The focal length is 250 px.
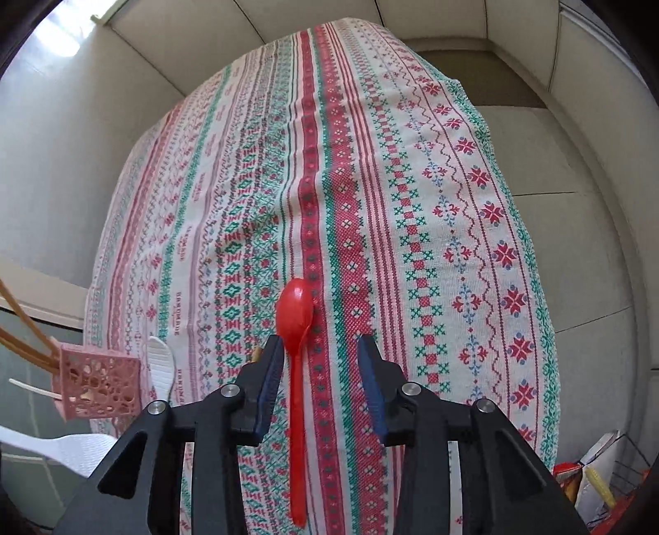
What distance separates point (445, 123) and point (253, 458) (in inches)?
11.83

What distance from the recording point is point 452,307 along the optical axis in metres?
0.131

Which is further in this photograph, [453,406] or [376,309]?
[376,309]

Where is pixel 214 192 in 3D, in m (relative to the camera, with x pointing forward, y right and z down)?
(0.233, -0.111, -0.088)

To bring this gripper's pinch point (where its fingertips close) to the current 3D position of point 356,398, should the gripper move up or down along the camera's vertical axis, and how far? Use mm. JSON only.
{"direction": "down", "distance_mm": 35}

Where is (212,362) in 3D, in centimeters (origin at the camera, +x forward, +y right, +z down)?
(17.9, -8.6, 6.7)

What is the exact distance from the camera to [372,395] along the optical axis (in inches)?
3.34

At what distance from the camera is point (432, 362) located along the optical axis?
0.128 metres

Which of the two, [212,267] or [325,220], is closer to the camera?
[325,220]

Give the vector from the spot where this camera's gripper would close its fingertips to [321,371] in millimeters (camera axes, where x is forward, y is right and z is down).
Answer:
(20, -2, 22)

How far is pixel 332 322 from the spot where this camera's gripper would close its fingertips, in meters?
0.028

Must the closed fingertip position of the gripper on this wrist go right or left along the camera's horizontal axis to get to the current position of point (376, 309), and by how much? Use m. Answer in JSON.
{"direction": "right", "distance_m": 0.031}

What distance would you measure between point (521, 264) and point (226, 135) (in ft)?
1.068

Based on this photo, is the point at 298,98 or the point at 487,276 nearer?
the point at 487,276

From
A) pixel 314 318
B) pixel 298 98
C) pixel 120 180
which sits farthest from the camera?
pixel 120 180

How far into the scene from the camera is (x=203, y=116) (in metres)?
0.307

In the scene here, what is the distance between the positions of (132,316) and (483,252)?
346mm

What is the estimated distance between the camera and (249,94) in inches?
10.78

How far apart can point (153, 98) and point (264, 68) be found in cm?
66.2

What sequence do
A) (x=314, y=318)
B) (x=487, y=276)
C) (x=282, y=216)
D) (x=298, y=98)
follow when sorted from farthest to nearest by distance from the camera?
(x=298, y=98) → (x=282, y=216) → (x=314, y=318) → (x=487, y=276)

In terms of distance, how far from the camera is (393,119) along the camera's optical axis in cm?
17.9

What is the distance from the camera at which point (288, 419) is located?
5.83 inches

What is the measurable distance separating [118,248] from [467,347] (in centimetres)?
44.7

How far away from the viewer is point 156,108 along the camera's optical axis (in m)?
0.604

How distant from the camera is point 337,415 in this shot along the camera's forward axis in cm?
13.9

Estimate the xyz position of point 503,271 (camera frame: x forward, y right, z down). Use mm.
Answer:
(122, 108, -4)

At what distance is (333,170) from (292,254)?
69 mm
